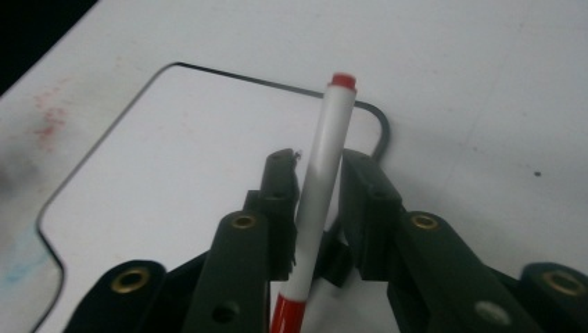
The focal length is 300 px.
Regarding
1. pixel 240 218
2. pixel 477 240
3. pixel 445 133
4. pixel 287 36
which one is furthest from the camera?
pixel 287 36

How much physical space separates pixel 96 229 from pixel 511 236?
21.3 cm

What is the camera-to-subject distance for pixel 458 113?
0.133m

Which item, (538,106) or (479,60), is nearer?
(538,106)

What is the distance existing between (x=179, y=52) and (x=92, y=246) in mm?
169

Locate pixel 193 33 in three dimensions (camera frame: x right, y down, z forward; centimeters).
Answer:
(-8.8, -11.7, 26.6)

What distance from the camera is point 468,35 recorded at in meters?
0.151

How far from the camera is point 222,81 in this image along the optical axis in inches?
8.24

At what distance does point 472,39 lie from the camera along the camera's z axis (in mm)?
149

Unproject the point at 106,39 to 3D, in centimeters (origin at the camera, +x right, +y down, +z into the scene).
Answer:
(-21.5, -14.5, 34.3)

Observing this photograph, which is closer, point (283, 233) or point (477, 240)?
point (283, 233)

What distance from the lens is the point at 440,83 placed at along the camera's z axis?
0.472 ft

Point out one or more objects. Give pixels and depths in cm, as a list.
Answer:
- marker (315, 201): 9.1 cm

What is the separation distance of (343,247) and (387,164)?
0.042 metres

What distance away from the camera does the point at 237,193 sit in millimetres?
155

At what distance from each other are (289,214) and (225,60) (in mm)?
181

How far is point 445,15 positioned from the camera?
163mm

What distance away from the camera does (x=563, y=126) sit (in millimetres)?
114
